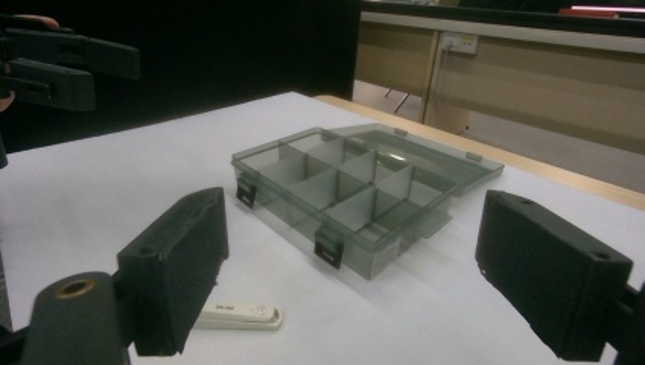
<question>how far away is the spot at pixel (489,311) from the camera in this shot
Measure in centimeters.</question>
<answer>29.0 cm</answer>
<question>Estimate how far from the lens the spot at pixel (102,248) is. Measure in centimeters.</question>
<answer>32.4 cm</answer>
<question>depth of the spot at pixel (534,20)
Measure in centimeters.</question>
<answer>100.6 cm</answer>
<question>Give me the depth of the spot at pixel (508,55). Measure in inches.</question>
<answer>43.5 in</answer>
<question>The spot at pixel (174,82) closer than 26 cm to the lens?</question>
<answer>No</answer>
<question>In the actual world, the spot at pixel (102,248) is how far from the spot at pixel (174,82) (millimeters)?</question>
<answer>409 mm</answer>
